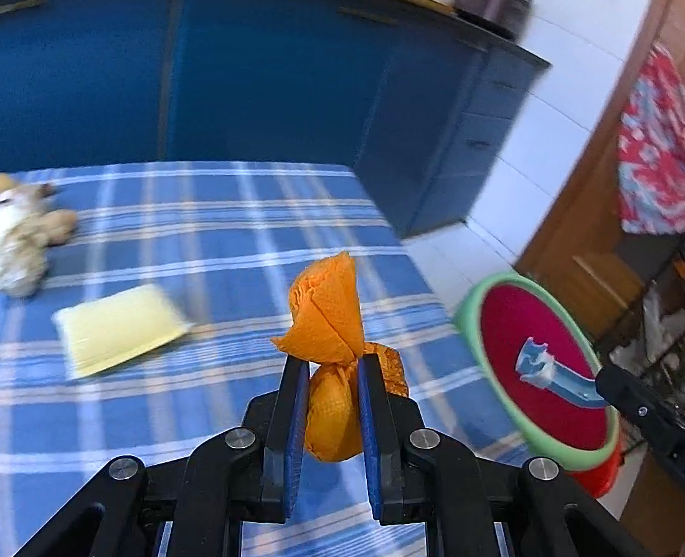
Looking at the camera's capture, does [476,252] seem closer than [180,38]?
No

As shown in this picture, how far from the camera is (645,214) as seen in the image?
2.885 feet

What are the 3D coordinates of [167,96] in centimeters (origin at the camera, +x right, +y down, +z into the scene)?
(-27.8, -28.8, 51.6)

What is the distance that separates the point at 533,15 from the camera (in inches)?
41.09

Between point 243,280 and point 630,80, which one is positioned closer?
point 243,280

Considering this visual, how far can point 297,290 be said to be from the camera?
12.5 cm

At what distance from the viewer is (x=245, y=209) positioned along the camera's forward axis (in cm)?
37.6

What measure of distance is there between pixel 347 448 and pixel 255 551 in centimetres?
12.0

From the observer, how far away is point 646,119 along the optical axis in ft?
2.822

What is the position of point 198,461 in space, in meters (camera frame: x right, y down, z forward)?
(-0.028, 0.037, 0.066)

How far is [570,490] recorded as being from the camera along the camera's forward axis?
0.186ft

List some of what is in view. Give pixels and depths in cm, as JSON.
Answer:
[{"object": "blue plaid table", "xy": [159, 431], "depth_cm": 20.1}, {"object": "crumpled orange napkin", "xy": [330, 331], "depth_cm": 11.5}, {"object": "whitish crumpled wad", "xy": [15, 244], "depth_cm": 19.9}, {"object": "yellow sponge", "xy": [121, 328], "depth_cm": 22.2}]

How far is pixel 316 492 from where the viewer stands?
0.667 ft

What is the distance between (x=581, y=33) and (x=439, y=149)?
0.724 m

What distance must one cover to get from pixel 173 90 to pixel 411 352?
0.526m

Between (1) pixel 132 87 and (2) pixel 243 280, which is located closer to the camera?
(2) pixel 243 280

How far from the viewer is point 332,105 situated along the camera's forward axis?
743mm

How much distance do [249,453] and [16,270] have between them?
25.6 centimetres
